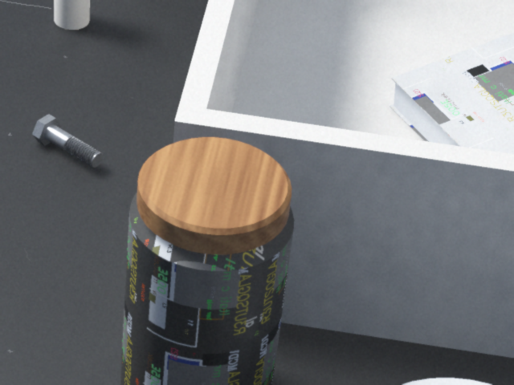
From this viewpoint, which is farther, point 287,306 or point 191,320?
point 287,306

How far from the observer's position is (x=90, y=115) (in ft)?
3.185

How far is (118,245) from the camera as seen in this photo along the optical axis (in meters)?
0.881

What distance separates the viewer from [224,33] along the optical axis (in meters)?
0.835

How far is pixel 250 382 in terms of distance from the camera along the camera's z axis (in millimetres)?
752

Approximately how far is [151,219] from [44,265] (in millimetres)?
180

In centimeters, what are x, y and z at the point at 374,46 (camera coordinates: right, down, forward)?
(7.7, -9.5, 105.1)

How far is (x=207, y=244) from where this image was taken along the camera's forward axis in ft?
2.264

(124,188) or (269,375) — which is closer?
(269,375)

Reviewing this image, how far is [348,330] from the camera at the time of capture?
0.843 metres

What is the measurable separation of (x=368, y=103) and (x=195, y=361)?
316 millimetres

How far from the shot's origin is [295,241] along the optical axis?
810mm

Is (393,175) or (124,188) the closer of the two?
(393,175)

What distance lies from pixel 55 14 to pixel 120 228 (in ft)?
0.674

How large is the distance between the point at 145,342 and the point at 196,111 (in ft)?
0.388

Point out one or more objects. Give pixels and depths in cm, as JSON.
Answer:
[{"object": "bolt", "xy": [65, 141], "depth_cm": 93.0}]

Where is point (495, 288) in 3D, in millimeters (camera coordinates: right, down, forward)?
(120, 48, 812)

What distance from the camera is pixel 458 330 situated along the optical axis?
0.833 metres
